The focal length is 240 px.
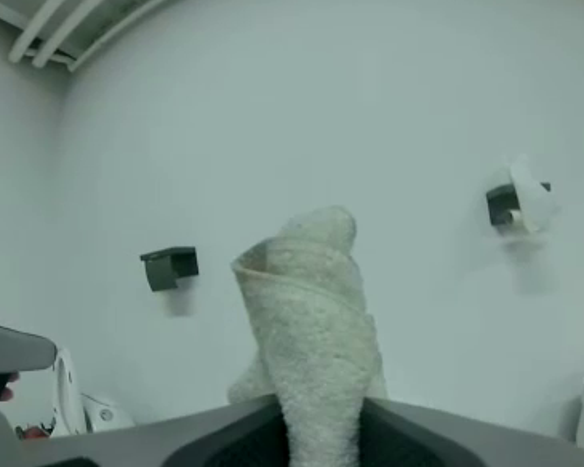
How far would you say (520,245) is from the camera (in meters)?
0.568

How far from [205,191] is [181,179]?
0.138 meters

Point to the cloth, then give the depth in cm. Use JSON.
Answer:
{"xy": [314, 386], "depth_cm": 8.2}

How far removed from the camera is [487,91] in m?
0.632

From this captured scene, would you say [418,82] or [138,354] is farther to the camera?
[138,354]

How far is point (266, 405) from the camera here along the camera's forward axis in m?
0.081

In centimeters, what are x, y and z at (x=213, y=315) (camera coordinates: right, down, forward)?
(-30.2, 30.2, 86.4)

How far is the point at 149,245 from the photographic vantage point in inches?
38.98

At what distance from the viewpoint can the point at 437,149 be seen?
0.676 meters

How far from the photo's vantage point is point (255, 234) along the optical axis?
83.6 centimetres

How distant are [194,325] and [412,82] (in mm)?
1195

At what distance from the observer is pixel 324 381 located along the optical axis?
8.2 centimetres

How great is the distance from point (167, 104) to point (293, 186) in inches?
30.06

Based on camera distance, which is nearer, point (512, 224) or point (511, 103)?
point (512, 224)

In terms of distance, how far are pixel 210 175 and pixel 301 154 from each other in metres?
0.357

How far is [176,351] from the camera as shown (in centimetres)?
90.7

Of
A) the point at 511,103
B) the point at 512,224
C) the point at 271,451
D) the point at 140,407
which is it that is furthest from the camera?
the point at 140,407

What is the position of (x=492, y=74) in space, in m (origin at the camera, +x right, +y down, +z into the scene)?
(0.680, -0.606, 0.627)
